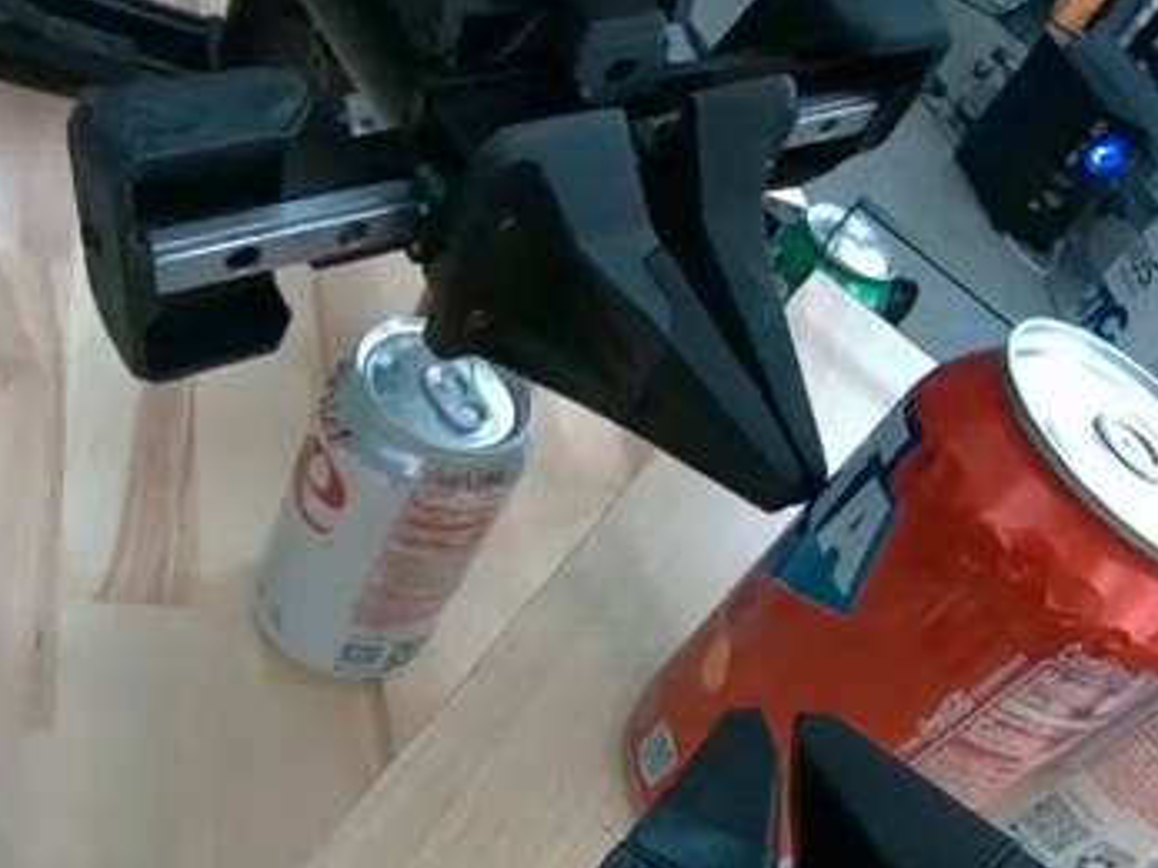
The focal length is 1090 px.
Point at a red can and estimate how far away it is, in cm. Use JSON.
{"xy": [999, 575], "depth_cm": 16.3}
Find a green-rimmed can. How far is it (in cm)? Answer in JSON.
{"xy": [829, 242], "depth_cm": 51.2}
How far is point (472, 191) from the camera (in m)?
0.186
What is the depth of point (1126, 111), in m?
3.239
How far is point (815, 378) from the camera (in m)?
0.384
